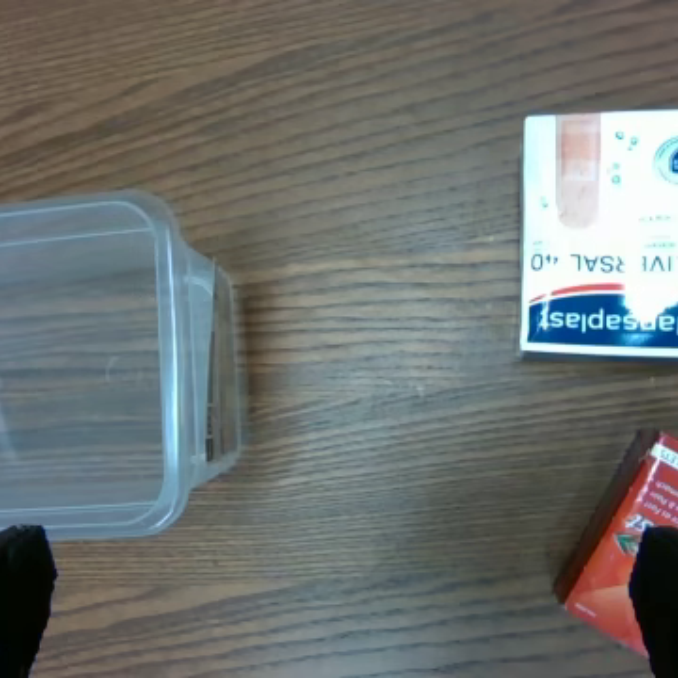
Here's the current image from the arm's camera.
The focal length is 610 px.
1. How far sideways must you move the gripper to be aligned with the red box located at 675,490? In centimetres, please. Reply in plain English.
The side offset from the fingertips to the red box located at 675,490 works out to 14.1 centimetres to the right.
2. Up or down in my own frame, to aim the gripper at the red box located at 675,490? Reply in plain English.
In the gripper frame, the vertical direction toward the red box located at 675,490 is down.
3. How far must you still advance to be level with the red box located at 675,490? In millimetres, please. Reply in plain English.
The axial distance from the jaws to the red box located at 675,490 is 132 millimetres.
